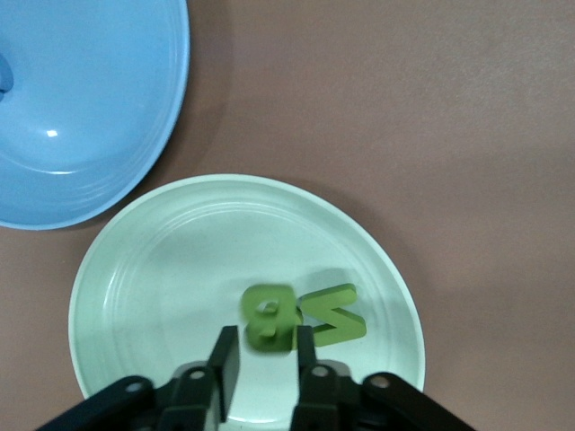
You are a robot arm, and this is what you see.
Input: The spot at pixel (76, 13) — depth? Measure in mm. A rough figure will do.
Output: 194
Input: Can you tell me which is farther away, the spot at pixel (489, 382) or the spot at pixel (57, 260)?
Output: spot at pixel (57, 260)
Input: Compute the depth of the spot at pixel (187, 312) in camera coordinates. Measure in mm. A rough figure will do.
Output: 215
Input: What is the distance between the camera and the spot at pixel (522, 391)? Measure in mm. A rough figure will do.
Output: 195
